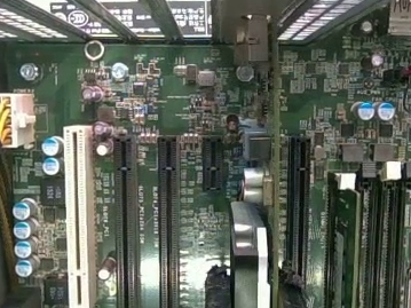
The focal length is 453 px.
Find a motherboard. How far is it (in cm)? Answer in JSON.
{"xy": [187, 109], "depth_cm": 21.3}
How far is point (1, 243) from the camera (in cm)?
21.5
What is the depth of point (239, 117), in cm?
21.4
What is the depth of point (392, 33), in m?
0.197
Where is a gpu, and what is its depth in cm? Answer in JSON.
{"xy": [251, 282], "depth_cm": 12.7}
